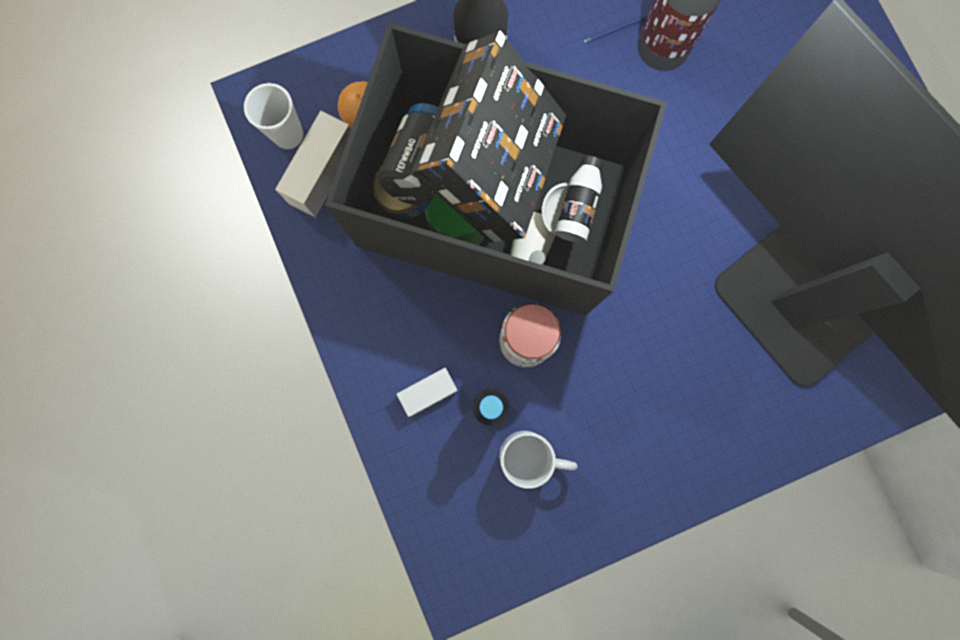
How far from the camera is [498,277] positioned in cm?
95.4

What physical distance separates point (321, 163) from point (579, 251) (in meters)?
0.42

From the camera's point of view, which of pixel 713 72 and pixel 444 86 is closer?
pixel 444 86

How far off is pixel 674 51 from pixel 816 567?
1351mm

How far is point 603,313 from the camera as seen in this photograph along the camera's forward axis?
1.04 meters

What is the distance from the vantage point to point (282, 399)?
1.74 m

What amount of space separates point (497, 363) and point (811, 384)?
1.590ft

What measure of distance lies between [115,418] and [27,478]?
0.873 ft

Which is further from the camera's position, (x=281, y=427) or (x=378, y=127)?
(x=281, y=427)

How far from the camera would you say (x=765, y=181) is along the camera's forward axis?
88.1 cm

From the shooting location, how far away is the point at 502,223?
2.749ft

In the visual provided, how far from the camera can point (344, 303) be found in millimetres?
1044

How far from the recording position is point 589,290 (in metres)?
0.86

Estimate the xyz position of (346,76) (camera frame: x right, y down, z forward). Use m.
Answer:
(-0.221, -0.403, 1.093)

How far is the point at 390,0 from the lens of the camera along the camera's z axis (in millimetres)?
1884

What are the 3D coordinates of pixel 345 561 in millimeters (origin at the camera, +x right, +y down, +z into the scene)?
(-343, 616, 1683)

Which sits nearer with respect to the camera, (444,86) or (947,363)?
(947,363)

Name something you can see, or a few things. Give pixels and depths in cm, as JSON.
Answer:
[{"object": "monitor", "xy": [849, 211], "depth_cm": 77.9}, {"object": "pen", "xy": [617, 28], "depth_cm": 109.6}]
